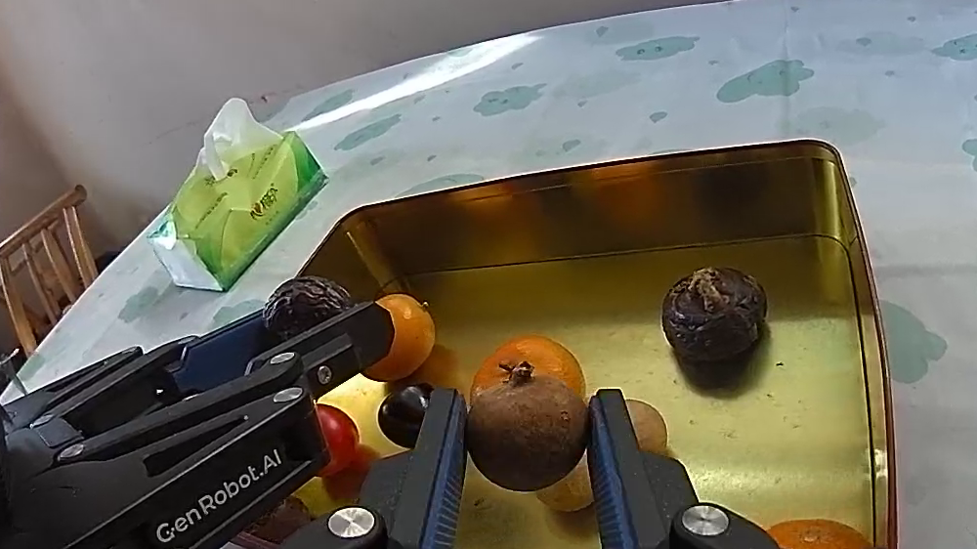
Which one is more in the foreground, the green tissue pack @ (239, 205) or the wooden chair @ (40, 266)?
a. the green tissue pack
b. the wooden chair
a. the green tissue pack

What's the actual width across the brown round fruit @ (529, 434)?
0.9 in

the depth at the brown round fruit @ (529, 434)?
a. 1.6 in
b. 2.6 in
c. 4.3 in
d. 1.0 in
c. 4.3 in

